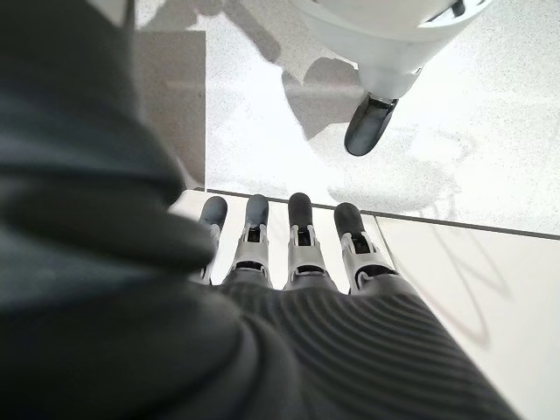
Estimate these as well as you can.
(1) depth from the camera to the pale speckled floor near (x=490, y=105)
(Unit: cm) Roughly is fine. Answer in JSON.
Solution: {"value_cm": 50}
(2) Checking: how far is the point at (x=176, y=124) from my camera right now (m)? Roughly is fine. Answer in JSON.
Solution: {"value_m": 0.64}
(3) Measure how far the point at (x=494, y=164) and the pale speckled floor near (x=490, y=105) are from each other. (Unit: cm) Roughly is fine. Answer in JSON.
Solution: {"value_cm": 11}
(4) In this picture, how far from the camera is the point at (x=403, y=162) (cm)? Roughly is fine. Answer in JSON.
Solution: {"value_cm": 55}
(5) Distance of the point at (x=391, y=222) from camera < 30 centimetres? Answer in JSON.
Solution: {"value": false}
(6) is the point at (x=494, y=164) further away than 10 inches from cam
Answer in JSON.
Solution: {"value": true}
